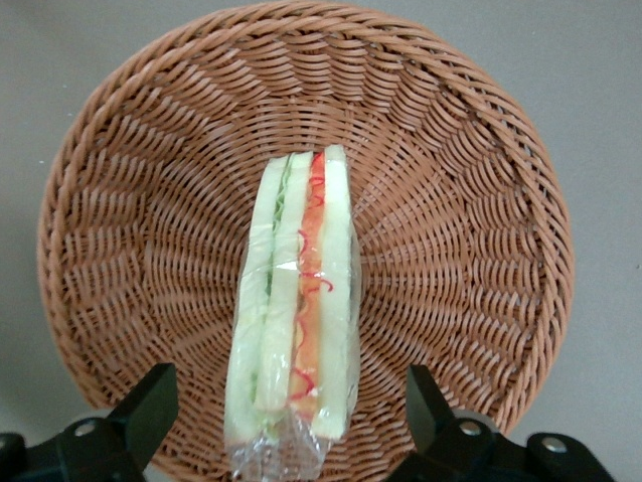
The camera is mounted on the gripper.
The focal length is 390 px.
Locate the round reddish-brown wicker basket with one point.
(463, 231)
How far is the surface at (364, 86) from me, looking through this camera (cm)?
22.0
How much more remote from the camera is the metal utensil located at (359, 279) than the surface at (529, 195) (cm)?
Not visible
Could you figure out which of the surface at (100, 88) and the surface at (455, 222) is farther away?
surface at (455, 222)
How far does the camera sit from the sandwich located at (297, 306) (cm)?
16.6
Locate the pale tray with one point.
Pale tray not found
